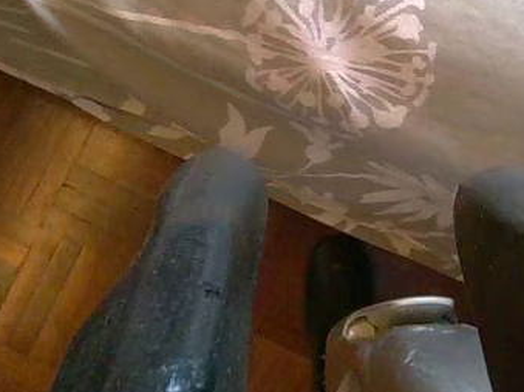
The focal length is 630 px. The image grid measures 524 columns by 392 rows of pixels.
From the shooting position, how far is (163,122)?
0.363 meters

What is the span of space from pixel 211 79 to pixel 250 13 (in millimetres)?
41

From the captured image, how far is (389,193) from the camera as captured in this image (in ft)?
1.062

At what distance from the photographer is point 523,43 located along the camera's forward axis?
23.5cm

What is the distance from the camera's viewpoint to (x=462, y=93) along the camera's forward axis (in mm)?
247

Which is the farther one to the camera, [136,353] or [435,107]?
[435,107]

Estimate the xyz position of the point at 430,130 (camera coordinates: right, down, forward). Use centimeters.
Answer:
(7.2, -2.8, 25.9)

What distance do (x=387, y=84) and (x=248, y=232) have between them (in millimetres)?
190

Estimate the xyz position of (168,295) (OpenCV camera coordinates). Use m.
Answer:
(-0.009, 0.010, 0.064)

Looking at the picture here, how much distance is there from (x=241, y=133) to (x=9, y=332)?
1.652ft

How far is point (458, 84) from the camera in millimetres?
246

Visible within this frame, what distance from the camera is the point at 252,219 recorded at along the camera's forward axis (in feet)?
0.270

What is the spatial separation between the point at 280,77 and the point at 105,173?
19.08 inches

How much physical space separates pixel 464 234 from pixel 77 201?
0.661m

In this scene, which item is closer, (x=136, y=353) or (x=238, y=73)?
(x=136, y=353)

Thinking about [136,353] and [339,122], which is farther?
[339,122]

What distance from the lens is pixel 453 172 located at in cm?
26.9

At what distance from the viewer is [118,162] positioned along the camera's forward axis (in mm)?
716

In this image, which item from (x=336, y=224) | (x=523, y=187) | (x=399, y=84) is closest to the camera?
(x=523, y=187)

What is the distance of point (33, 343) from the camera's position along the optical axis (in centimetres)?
71.2

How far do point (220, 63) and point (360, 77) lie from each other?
63 mm

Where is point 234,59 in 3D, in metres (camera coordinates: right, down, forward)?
(-0.012, -0.060, 0.270)

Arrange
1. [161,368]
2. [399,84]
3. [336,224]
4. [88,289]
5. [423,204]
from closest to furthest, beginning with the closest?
1. [161,368]
2. [399,84]
3. [423,204]
4. [336,224]
5. [88,289]
